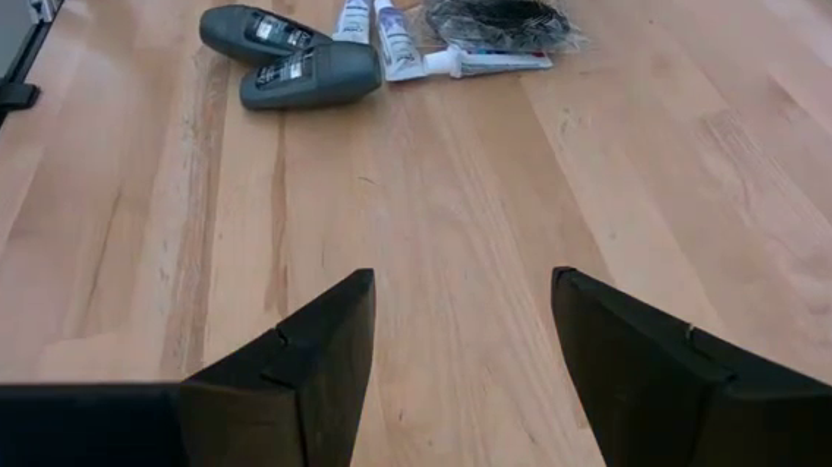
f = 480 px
The side offset from the fingertips to the tube at <400, 51> works out to 25 millimeters to the left.
As shown by the wrist cam, the gripper reaches the tube at <400, 51> in aim by moving up.
The forward offset of the tube at <400, 51> from the gripper's fingertips along the gripper's axis is 308 millimeters.
